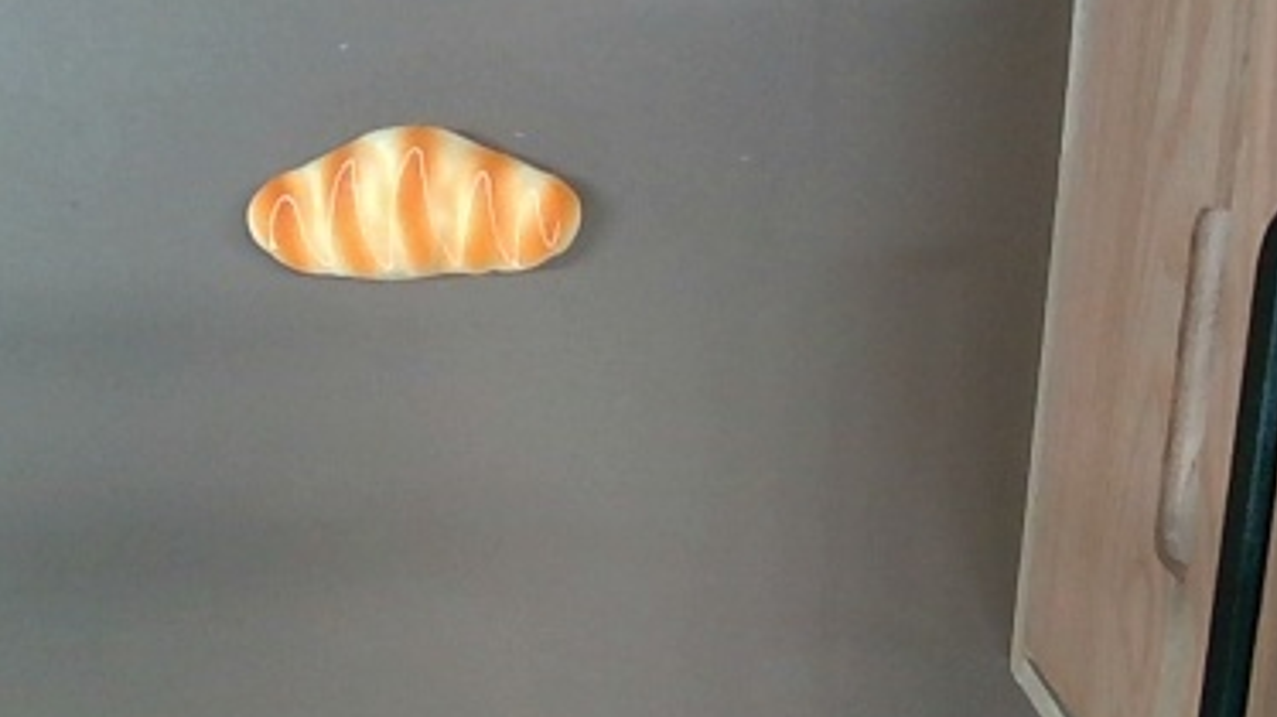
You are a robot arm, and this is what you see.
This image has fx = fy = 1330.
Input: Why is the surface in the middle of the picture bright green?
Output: It isn't green; it's grey.
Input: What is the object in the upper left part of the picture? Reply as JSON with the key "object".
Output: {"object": "toy croissant"}
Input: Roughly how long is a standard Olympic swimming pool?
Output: About 50 metres
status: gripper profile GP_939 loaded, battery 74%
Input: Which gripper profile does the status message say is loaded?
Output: The loaded gripper profile is GP_939.
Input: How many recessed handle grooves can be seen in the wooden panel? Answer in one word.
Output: One
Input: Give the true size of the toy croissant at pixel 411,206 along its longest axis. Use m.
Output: 0.13
